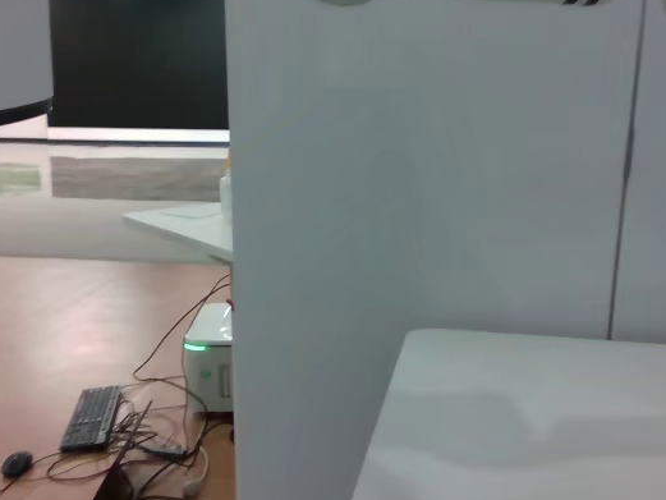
Q1. How far is pixel column 531, row 308 from where the picture was taken (cm)? Use a full sentence.
A1. The depth of pixel column 531, row 308 is 71.2 cm.

Q2. How far is pixel column 146, row 69 from where the picture was taken (cm)? Use a full sentence.
A2. The depth of pixel column 146, row 69 is 309.9 cm.

Q3. How far is pixel column 588, row 155 from where the picture was taken (cm)? Use a full sentence.
A3. The depth of pixel column 588, row 155 is 66.6 cm.

Q4. How far is pixel column 184, row 69 from where the picture was taken (cm)? Use a full sentence.
A4. The depth of pixel column 184, row 69 is 307.7 cm.

Q5. How far is pixel column 292, row 320 from where the picture was taken (cm)? Use a full sentence.
A5. The depth of pixel column 292, row 320 is 75.2 cm.

Q6. How far is pixel column 433, row 169 from where the picture was taken (cm)? Use a full sentence.
A6. The depth of pixel column 433, row 169 is 69.2 cm.

Q7. Could you estimate how far pixel column 151, row 111 is from the camera (cm)? Use a full sentence.
A7. From the viewpoint of this photo, pixel column 151, row 111 is 313.6 cm away.

